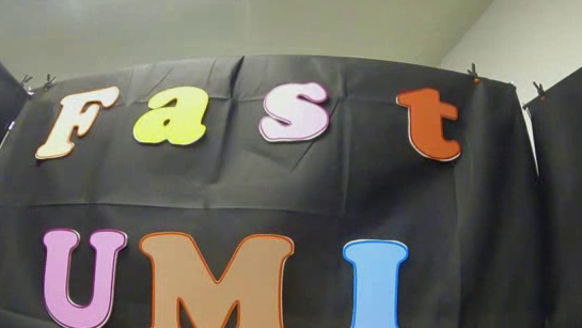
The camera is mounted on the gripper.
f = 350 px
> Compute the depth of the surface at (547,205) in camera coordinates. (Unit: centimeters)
85.5 centimeters.
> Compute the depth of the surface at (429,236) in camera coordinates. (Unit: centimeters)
80.4 centimeters.
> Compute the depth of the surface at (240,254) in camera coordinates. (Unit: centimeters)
77.1 centimeters.
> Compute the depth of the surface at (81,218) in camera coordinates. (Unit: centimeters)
83.8 centimeters.
